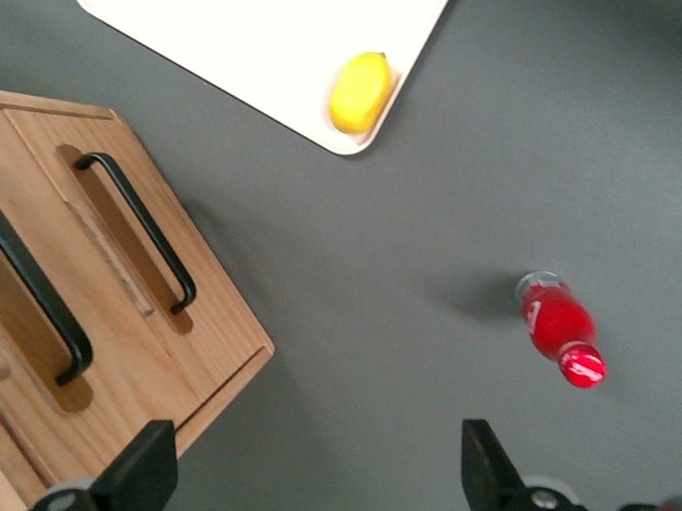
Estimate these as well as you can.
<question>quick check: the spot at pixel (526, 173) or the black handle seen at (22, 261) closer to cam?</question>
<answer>The black handle seen at (22, 261).</answer>
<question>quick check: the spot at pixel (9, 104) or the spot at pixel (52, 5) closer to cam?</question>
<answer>The spot at pixel (9, 104).</answer>
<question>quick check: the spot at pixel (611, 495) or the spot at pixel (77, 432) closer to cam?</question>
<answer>The spot at pixel (77, 432).</answer>
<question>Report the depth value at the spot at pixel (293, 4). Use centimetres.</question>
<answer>50.4 cm.</answer>
